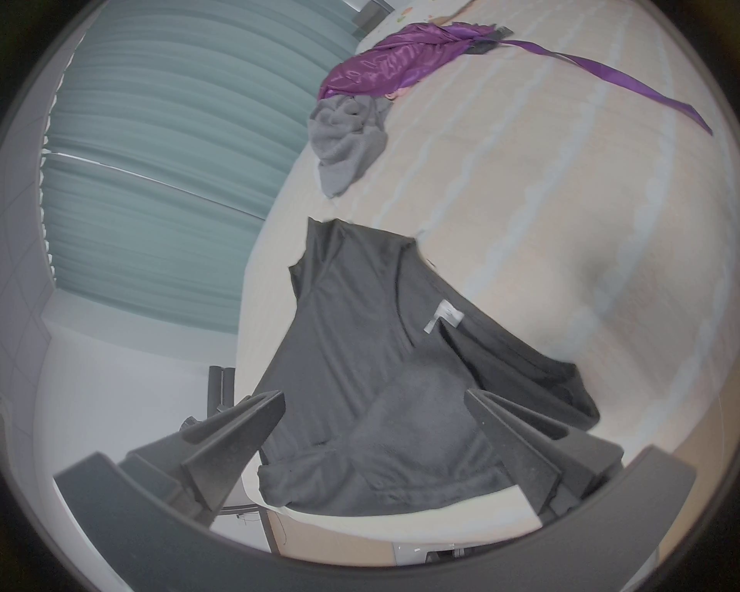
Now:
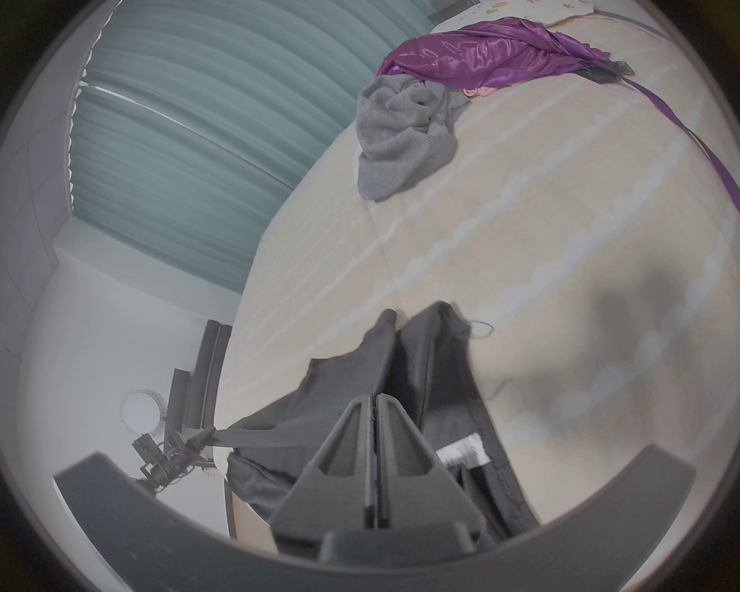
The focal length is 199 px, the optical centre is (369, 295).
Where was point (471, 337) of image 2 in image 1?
[418, 244]
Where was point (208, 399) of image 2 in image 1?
hidden
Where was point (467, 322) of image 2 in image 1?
[413, 237]
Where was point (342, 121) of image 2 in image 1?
[296, 147]
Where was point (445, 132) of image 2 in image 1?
[376, 130]
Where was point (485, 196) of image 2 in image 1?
[410, 161]
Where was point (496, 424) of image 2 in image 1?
[455, 286]
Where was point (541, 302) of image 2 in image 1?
[456, 202]
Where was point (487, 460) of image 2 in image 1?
[462, 315]
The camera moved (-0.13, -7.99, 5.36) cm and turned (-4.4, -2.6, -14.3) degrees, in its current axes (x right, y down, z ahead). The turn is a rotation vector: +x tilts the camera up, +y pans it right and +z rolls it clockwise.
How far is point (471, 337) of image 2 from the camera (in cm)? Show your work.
In image 1: (418, 244)
Lens distortion: too large to triangulate
Estimated depth ≈ 13.0 cm
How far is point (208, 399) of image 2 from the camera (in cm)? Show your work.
In image 1: hidden, so can't triangulate
Estimated depth ≈ 151.0 cm
